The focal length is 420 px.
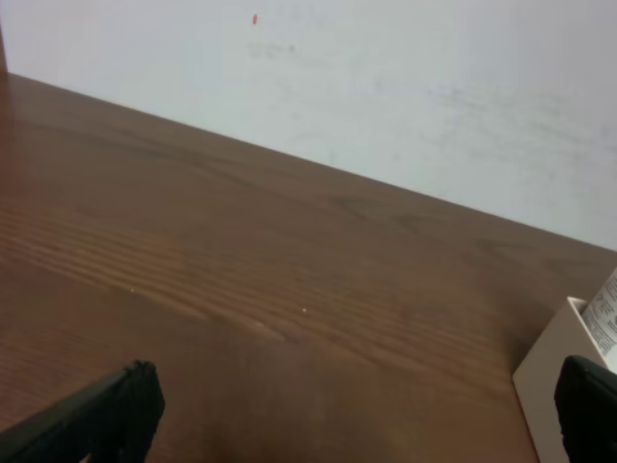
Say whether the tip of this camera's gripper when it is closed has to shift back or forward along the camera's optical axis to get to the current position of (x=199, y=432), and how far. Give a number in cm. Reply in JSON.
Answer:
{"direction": "forward", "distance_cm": 16.2}

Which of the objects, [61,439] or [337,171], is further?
[337,171]

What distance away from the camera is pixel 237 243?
0.42 meters

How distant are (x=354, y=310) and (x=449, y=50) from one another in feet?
1.18

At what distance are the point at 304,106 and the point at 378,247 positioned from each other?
0.811ft

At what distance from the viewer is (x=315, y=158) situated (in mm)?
632

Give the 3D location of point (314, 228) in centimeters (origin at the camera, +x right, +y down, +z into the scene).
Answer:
(0.8, -0.4, 47.9)

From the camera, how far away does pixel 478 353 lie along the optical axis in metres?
0.36

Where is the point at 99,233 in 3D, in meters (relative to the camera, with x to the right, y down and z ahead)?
(-0.189, 0.002, 0.398)

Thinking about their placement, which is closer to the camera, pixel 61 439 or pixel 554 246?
pixel 61 439

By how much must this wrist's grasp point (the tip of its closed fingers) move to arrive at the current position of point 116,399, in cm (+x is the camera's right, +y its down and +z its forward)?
(-4.4, -0.3, -1.4)

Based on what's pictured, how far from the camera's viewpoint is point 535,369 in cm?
30.5

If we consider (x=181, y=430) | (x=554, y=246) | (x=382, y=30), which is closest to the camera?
(x=181, y=430)

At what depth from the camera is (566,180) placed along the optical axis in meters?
0.56

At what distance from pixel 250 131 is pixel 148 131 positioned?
0.460 feet

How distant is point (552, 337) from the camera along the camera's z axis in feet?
0.96

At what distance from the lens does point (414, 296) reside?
407mm

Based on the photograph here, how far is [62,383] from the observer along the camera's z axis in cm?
26.9

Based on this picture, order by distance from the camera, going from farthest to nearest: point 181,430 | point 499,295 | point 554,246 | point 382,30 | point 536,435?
point 554,246 → point 382,30 → point 499,295 → point 536,435 → point 181,430

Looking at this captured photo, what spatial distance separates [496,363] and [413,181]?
1.068 feet

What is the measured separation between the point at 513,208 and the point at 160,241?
19.17 inches

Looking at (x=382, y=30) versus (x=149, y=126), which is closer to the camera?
(x=382, y=30)

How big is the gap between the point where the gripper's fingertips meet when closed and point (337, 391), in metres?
0.22

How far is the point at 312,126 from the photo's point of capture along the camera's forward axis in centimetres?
60.7

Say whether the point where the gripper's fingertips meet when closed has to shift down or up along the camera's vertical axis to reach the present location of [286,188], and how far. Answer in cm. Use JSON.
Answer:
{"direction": "up", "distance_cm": 9.0}

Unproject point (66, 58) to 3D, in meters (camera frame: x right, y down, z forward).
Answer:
(-0.354, -0.255, 0.646)

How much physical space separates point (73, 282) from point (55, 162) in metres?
0.21
